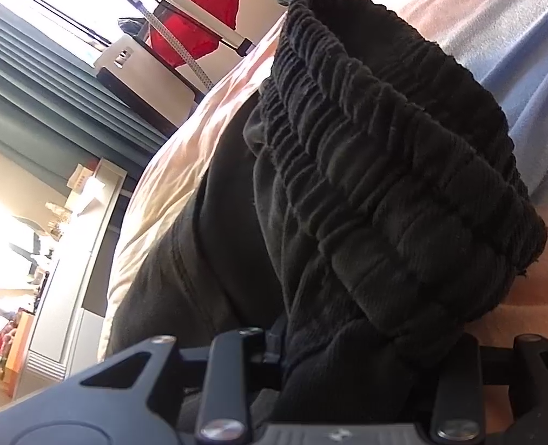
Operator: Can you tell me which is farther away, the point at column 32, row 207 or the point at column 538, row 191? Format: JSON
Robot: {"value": "point at column 32, row 207"}
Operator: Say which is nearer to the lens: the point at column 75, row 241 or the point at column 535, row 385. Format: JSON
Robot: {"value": "point at column 535, row 385"}
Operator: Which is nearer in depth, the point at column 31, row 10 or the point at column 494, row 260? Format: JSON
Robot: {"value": "point at column 494, row 260"}
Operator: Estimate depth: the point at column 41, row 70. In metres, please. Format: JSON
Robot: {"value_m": 1.63}
